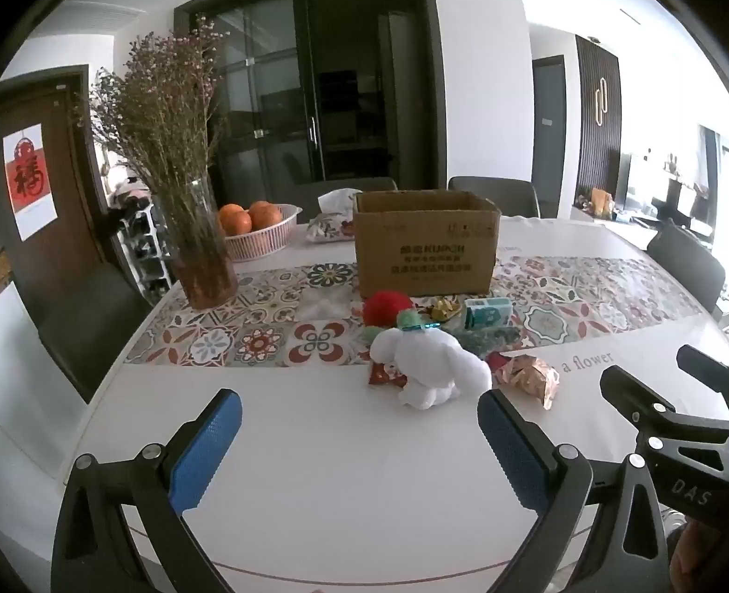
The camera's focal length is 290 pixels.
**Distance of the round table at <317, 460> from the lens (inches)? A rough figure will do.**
10 in.

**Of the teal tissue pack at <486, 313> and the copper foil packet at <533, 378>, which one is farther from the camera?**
The teal tissue pack.

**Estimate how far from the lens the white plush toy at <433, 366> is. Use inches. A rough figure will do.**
10 in.

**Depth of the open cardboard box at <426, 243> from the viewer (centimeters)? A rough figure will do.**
43 cm.

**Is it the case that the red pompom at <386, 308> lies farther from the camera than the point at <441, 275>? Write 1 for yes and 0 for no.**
0

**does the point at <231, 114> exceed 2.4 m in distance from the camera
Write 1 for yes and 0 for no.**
0

